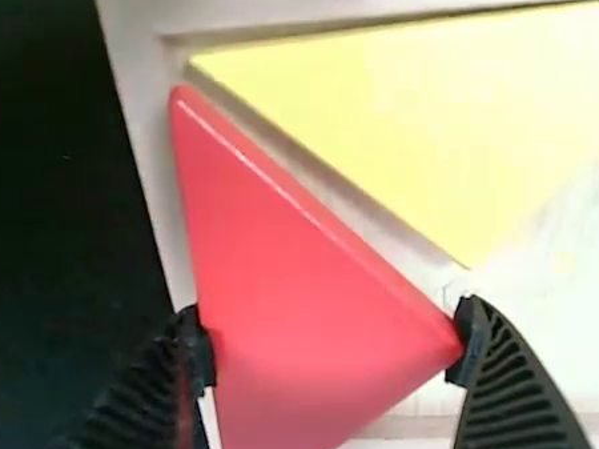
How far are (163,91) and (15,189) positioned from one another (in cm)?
4.3

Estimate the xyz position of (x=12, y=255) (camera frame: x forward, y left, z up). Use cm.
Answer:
(14.1, 6.6, -0.7)

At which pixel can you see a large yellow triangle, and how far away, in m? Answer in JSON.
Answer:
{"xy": [467, 107], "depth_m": 0.116}

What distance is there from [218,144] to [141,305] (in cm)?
6.0

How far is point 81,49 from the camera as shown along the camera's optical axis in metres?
0.12

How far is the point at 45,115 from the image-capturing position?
0.416ft

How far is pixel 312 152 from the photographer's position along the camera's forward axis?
0.12 meters

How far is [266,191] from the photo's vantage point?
0.348 feet

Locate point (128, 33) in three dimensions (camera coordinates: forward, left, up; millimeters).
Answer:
(114, 32, 35)

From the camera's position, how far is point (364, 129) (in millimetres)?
118

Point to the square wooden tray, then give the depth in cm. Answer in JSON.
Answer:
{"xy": [136, 92], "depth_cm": 11.9}

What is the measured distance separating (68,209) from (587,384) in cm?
13.5

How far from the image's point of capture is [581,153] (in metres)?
0.12

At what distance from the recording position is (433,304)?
4.55 inches

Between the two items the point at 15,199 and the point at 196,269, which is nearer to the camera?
the point at 196,269

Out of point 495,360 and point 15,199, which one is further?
point 15,199

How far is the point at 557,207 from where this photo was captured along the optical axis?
132 millimetres

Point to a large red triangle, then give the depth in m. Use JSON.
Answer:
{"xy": [282, 267], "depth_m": 0.112}

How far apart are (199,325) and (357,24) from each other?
0.07 m
